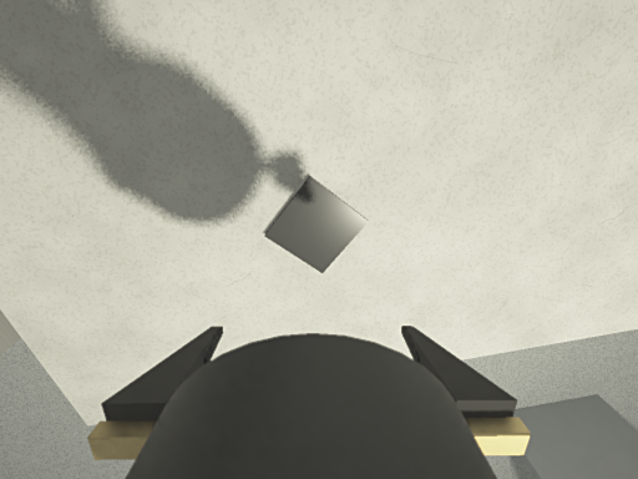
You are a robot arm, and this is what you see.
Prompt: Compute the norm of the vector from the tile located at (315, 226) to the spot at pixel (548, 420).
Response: I'd say 75.4 inches.

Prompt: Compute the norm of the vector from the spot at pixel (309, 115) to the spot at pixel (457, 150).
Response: I'd say 4.5 inches.

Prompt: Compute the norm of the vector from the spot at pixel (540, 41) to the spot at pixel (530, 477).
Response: I'd say 102.6 inches.

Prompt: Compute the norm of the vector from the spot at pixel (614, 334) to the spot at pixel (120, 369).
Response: I'd say 76.4 inches.

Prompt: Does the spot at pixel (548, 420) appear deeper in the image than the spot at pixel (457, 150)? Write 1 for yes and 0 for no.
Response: 1

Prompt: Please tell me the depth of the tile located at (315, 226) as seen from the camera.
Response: About 9.1 inches from the camera.

